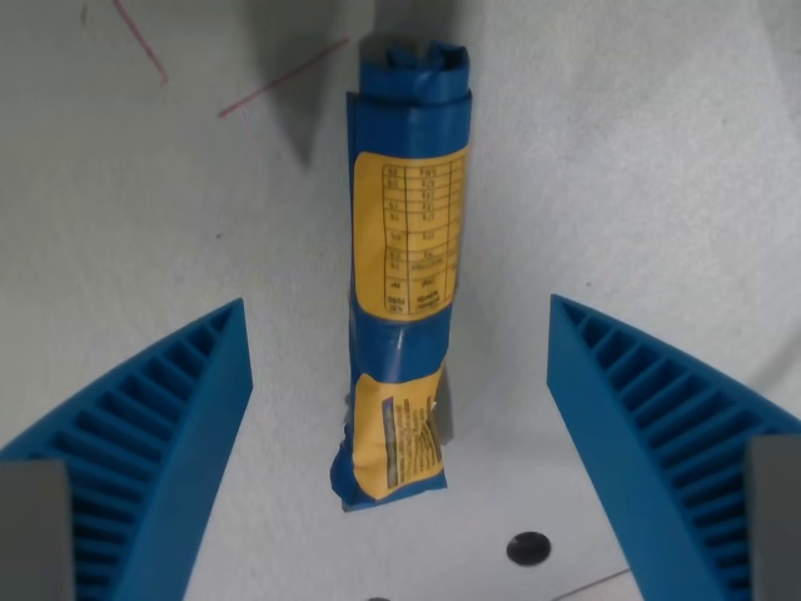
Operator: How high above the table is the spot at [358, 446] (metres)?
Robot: 0.029
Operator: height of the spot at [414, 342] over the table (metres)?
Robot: 0.035
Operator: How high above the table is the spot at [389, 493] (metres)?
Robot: 0.030
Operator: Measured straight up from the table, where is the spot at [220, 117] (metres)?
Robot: 0.000
